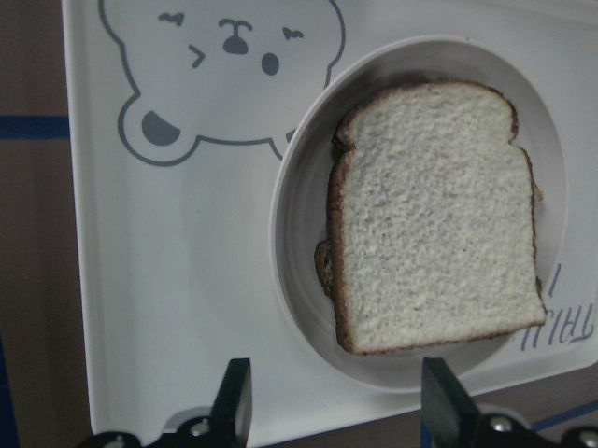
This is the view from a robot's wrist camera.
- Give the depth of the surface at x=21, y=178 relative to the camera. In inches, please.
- 7.4 inches.
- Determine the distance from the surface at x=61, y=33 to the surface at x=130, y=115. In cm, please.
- 4.2 centimeters.
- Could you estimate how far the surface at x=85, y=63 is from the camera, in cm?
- 18.8 centimeters.
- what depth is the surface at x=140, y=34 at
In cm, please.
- 19.1 centimeters.
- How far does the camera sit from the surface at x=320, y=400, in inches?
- 10.3 inches.
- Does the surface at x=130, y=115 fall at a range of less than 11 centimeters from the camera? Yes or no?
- No.
